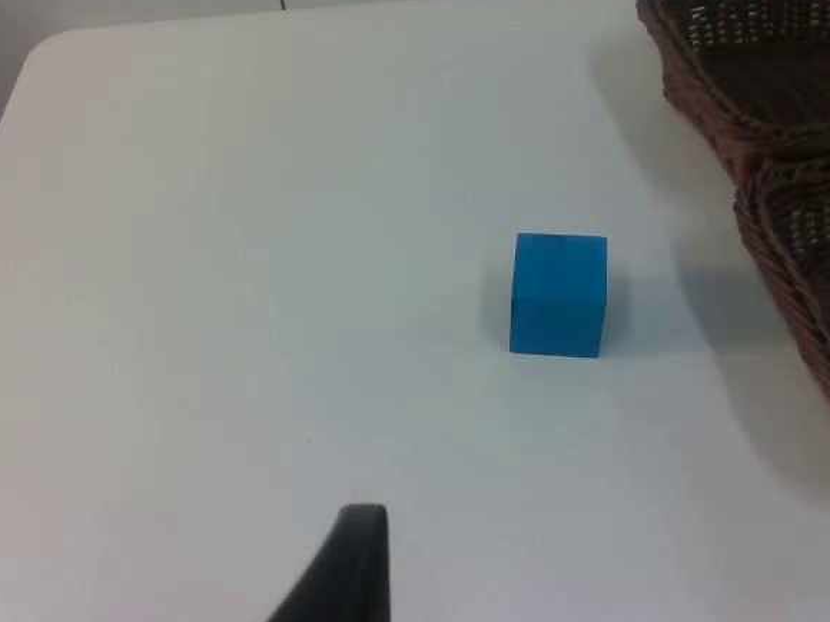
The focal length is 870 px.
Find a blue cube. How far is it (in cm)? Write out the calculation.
Pixel: (560, 269)
Opposite edges: (555, 355), (562, 235)
Size in pixels = sqrt((562 - 555)**2 + (355 - 235)**2) = 120 px
Physical size ~ 6.7 cm
Distance = focal length * physical size / size in pixels = 870 * 6.7 / 120 = 48.6 cm
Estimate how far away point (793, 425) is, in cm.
45.3
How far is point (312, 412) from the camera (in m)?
0.48
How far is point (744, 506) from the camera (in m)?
0.42
